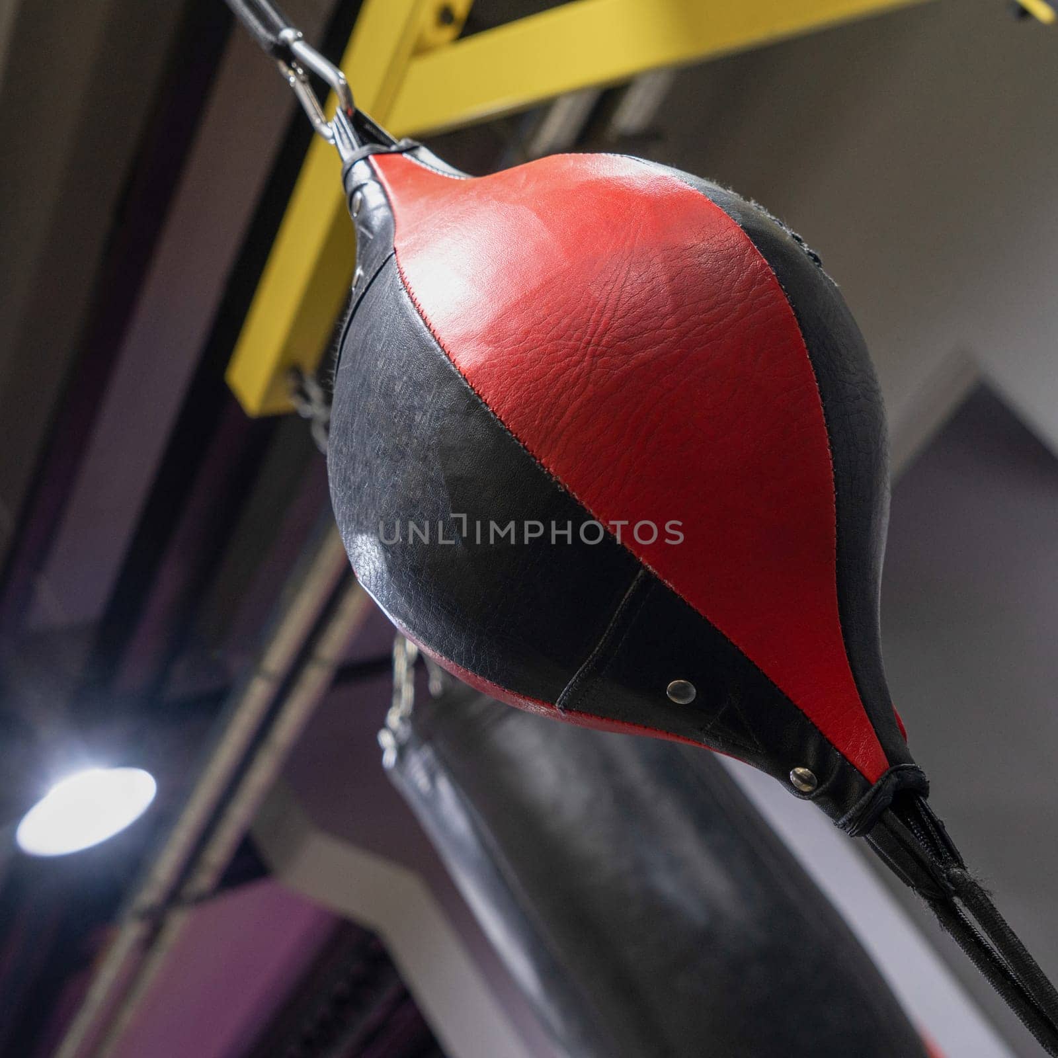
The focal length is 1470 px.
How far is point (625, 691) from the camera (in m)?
0.481
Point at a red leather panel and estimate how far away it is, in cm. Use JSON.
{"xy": [649, 391], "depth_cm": 46.3}
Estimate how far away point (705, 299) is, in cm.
47.3
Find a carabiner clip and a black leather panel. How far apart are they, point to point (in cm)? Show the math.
Carabiner clip: pixel (309, 96), depth ~ 61.6 cm
Black leather panel: pixel (846, 442), depth ~ 47.9 cm
Difference across the image ~ 24.9 cm
Depth difference = 61.6 - 47.9 = 13.7 cm
Straight-line distance = sqrt(difference across the image**2 + depth difference**2) = sqrt(24.9**2 + 13.7**2) = 28.4 cm
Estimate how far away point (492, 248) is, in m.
0.502
